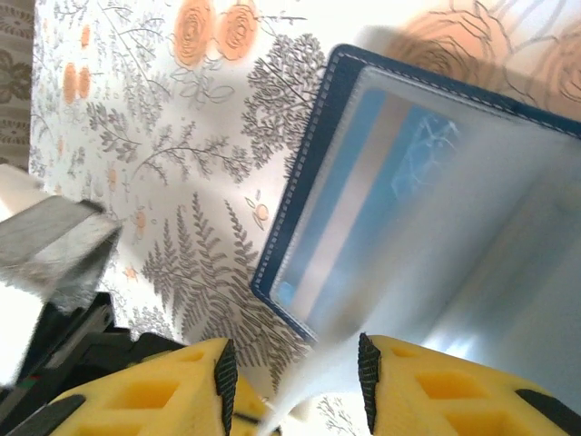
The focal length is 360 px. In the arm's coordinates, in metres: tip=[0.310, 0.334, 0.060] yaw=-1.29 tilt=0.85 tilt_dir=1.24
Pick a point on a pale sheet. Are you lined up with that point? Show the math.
Pale sheet: pixel (472, 272)
Going straight down, the gripper lands at: (371, 321)
Gap right in the image: about 0.031 m
Gap up in the image: about 0.018 m
Image right, in the arm's axes = (cos(yaw), sin(yaw)) = (cos(-1.29), sin(-1.29)) = (0.277, -0.961)
Image up, in the arm's axes = (-sin(yaw), cos(yaw)) = (0.961, 0.277)
Move = gap right * image right + gap up * image up = 0.031 * (0.277, -0.961) + 0.018 * (0.961, 0.277) = (0.026, -0.025) m
Goal = tip + move = (0.310, 0.334) + (0.026, -0.025) = (0.336, 0.309) m
Distance to move = sqrt(0.026^2 + (-0.025)^2) = 0.036 m
Lined up (within 0.02 m)? 0.036 >= 0.02, so no
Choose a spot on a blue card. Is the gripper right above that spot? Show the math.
Blue card: pixel (362, 181)
Going straight down, the gripper lands at: (371, 321)
Gap right in the image: about 0.001 m
Gap up in the image: about 0.047 m
Image right, in the arm's axes = (cos(yaw), sin(yaw)) = (cos(-1.29), sin(-1.29)) = (0.277, -0.961)
Image up, in the arm's axes = (-sin(yaw), cos(yaw)) = (0.961, 0.277)
Move = gap right * image right + gap up * image up = 0.001 * (0.277, -0.961) + 0.047 * (0.961, 0.277) = (0.045, 0.012) m
Goal = tip + move = (0.310, 0.334) + (0.045, 0.012) = (0.355, 0.346) m
Distance to move = sqrt(0.045^2 + 0.012^2) = 0.047 m
Lined up (within 0.02 m)? 0.047 >= 0.02, so no
